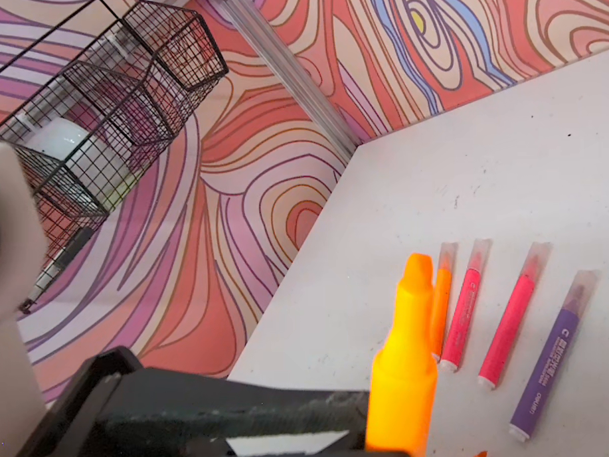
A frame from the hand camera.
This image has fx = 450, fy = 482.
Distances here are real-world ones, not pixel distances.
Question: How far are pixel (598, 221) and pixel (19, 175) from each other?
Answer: Approximately 0.411 m.

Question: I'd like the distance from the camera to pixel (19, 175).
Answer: Approximately 0.113 m.

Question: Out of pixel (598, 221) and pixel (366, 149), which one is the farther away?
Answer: Pixel (366, 149).

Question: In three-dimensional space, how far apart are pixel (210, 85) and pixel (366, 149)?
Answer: Approximately 0.304 m.

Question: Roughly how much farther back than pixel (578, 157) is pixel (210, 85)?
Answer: Approximately 0.246 m.

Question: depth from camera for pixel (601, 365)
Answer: Approximately 0.285 m.

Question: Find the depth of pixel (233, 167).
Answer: Approximately 0.787 m.

